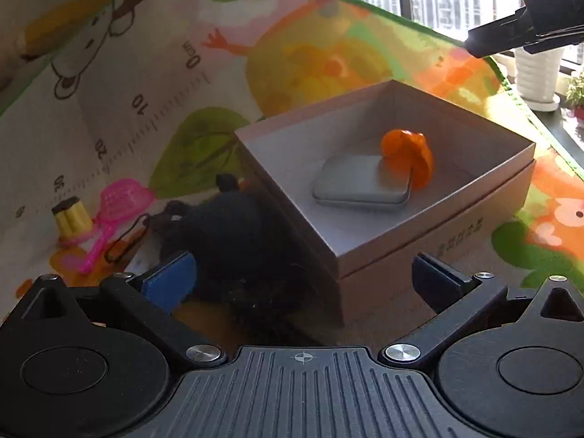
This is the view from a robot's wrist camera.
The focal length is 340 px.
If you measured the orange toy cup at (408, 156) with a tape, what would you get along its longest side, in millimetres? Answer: about 61mm
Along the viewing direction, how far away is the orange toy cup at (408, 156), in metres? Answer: about 0.315m
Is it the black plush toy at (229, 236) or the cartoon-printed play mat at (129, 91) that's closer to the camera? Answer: the black plush toy
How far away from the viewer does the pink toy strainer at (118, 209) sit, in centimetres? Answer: about 34.1cm
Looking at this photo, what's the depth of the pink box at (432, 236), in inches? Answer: about 7.8in
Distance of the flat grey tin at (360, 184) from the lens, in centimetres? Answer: about 30.8cm
